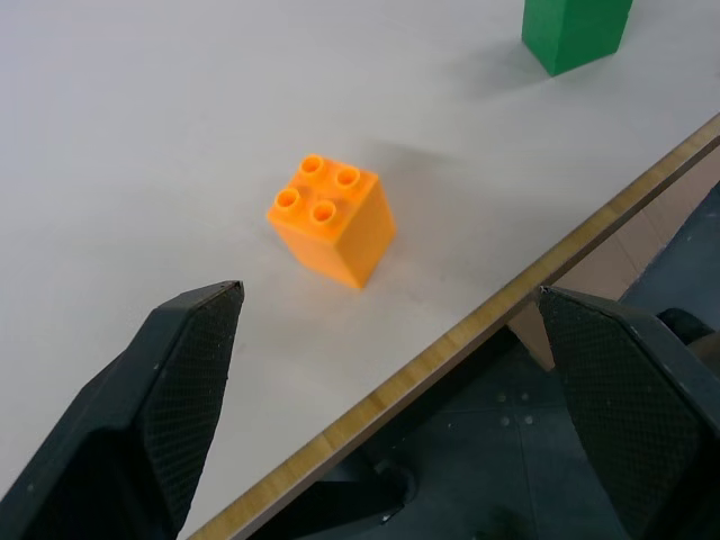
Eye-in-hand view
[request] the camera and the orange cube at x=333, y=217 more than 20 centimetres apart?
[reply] no
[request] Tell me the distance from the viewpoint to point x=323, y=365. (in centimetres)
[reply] I'd estimate 17.0 centimetres.
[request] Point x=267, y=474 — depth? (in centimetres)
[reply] Somewhere near 16.1 centimetres.
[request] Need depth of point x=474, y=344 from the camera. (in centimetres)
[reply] 17.0 centimetres from the camera.
